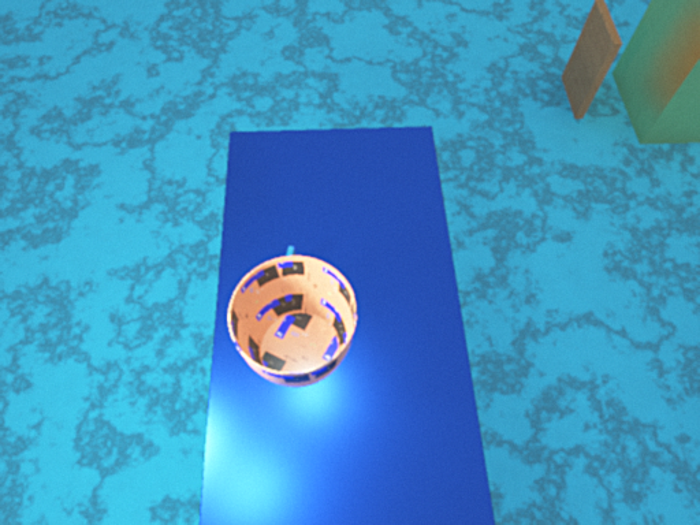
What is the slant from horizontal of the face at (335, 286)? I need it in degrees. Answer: approx. 85 deg
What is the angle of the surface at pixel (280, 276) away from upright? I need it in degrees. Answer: approx. 6 deg
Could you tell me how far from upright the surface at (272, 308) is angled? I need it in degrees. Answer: approx. 16 deg
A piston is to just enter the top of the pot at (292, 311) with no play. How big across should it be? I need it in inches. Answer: approx. 9.1 inches
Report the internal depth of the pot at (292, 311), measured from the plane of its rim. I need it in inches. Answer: approx. 7.5 inches
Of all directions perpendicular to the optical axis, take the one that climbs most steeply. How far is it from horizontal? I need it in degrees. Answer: approx. 29 deg
